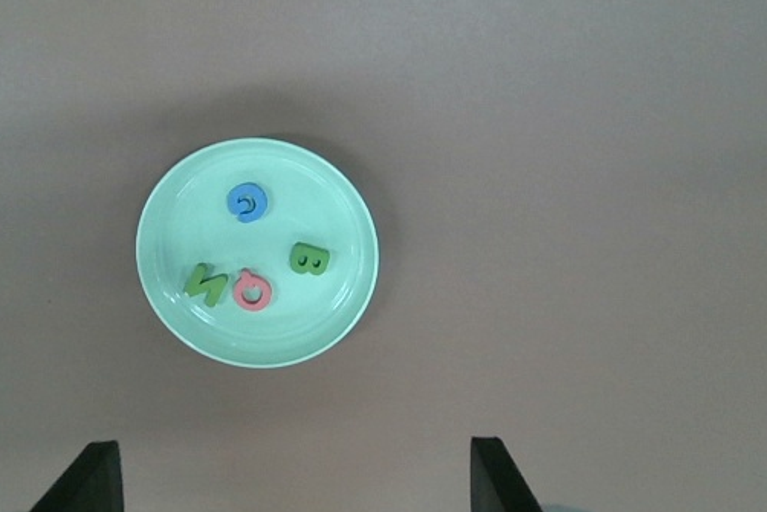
L/R of the mint green plate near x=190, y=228 w.r.t. gripper	Left
required vertical fingertip shift to the mint green plate, wrist frame	Up by 0.026 metres
gripper advance to level with the mint green plate	0.341 metres
